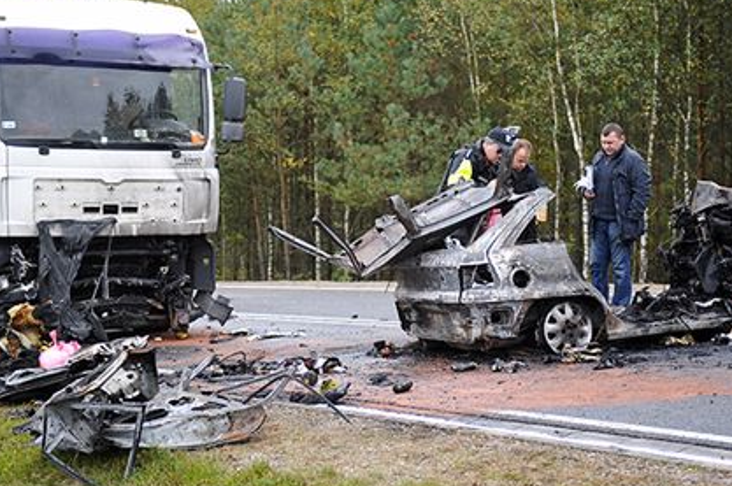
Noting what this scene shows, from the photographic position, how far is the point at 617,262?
11.5 metres

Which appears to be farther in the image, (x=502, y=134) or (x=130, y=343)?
(x=502, y=134)

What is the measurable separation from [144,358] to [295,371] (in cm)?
141

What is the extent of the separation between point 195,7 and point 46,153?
1375 inches

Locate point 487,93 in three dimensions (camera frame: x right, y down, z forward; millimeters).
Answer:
(3778, -4651, 34653)

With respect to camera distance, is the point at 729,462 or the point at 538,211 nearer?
the point at 729,462

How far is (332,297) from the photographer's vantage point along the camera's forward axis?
59.7 feet

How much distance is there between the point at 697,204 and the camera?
10430 mm

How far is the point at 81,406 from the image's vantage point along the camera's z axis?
6.79 metres

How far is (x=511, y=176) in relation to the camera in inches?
398

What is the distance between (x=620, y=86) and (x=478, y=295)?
812 inches

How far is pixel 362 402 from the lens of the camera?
7834 mm

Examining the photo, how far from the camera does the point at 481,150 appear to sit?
1044cm

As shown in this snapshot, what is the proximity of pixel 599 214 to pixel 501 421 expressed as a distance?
5200 millimetres

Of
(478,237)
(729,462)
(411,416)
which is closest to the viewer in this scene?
(729,462)

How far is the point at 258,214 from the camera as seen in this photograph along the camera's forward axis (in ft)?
146

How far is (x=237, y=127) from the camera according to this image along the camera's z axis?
11.6 m

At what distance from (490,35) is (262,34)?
28.8ft

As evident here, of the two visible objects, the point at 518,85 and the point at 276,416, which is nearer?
the point at 276,416

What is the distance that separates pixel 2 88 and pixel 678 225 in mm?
6573

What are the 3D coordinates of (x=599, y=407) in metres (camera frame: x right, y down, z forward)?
(1.52, 1.07, 7.18)

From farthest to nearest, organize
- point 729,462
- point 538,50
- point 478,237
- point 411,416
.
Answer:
1. point 538,50
2. point 478,237
3. point 411,416
4. point 729,462

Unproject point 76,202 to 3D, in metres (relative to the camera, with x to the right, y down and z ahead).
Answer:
(-2.78, -0.39, 10.71)
